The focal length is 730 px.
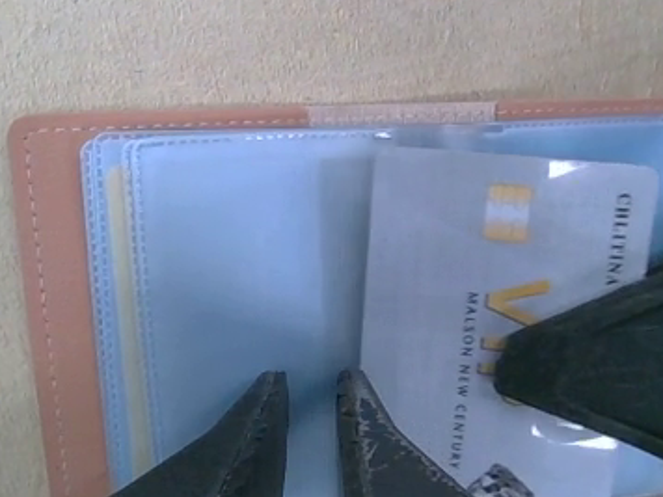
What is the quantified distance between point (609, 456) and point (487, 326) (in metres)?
0.044

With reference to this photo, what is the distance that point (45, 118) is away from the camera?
14.0 cm

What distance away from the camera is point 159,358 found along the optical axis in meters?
0.150

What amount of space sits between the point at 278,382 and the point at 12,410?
0.188ft

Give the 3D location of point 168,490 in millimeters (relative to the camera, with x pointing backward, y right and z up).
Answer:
(-84, -19, -28)

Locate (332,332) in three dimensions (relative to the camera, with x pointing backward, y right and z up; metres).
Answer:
(-0.152, 0.000, -0.018)

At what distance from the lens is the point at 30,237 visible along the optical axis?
0.143 m

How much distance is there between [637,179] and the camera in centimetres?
15.4

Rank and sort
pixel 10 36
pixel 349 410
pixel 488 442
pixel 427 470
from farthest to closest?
pixel 488 442 > pixel 10 36 > pixel 349 410 > pixel 427 470

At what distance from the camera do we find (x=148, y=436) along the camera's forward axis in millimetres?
154

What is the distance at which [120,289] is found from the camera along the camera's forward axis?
14.8cm

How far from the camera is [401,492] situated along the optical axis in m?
0.082

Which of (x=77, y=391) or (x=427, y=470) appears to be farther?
(x=77, y=391)

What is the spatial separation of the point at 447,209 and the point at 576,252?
3.0 cm

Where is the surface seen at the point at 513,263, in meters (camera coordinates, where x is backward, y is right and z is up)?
(-0.149, 0.038, -0.003)

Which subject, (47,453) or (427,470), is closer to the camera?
(427,470)

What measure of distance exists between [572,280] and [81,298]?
102 millimetres

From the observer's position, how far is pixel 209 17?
0.147 meters

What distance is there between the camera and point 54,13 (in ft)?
0.454

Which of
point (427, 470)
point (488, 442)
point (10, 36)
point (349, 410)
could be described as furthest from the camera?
point (488, 442)

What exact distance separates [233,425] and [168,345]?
4.6 cm

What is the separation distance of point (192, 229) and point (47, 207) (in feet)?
0.093
